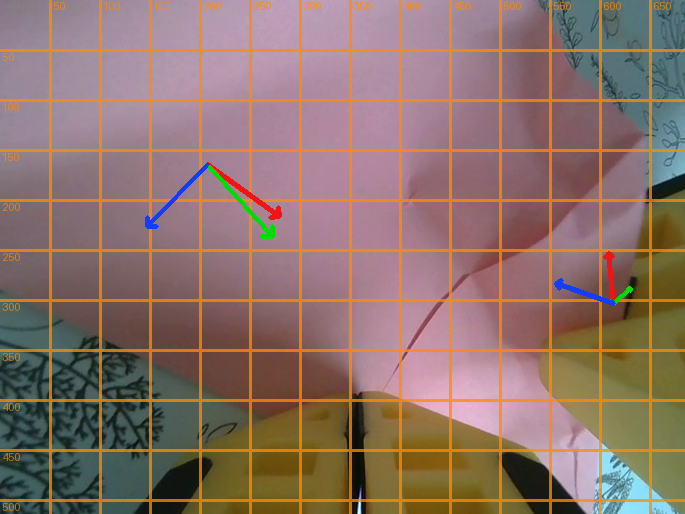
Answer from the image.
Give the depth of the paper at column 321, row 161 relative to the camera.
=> 0.089 m
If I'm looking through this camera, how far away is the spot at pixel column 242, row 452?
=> 0.065 m
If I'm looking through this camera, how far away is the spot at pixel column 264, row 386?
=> 0.084 m
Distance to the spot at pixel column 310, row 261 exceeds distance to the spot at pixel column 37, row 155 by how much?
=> 0.024 m
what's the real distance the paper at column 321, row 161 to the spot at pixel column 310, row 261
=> 0.022 m
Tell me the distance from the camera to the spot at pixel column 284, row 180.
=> 0.085 m
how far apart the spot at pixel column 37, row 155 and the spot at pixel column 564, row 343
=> 0.101 m
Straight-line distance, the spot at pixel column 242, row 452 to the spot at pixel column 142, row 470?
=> 0.023 m
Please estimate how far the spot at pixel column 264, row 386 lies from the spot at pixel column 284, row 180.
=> 0.042 m
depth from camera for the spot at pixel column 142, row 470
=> 0.074 m
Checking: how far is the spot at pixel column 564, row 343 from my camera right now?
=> 0.085 m
